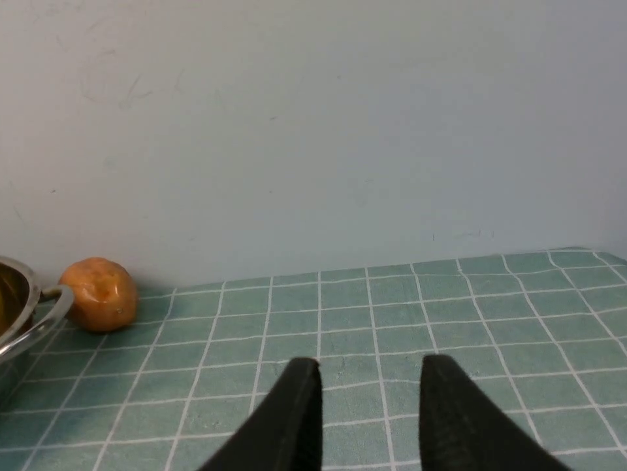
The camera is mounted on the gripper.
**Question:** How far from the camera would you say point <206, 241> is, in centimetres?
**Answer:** It's 59.4cm away.

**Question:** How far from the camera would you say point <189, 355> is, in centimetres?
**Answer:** It's 49.6cm away.

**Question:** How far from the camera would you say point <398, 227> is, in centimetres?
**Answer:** It's 58.7cm away.

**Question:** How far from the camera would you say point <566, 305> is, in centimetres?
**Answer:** It's 50.3cm away.

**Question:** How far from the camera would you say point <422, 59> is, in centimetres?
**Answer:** It's 52.0cm away.

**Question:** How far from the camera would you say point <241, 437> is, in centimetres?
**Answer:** It's 8.6cm away.

